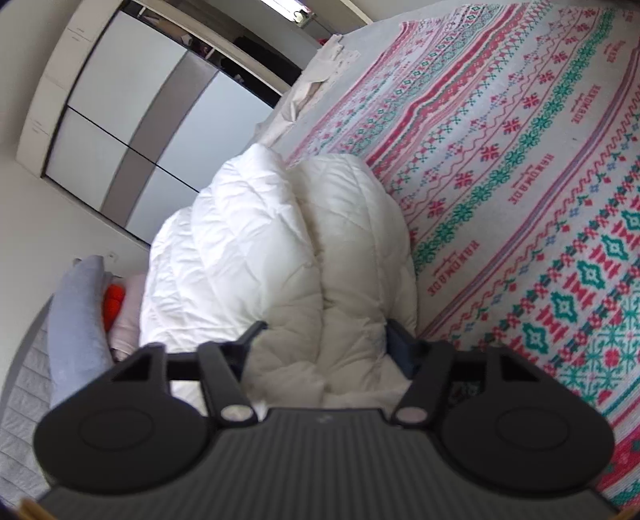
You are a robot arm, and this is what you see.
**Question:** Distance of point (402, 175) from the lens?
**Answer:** approx. 23.0 centimeters

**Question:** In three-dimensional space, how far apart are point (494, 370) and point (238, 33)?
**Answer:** approx. 402.7 centimeters

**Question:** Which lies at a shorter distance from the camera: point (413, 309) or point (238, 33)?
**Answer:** point (413, 309)

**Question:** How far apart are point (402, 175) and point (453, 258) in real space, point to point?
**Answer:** approx. 10.5 centimeters

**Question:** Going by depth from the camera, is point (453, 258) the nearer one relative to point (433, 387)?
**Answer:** no

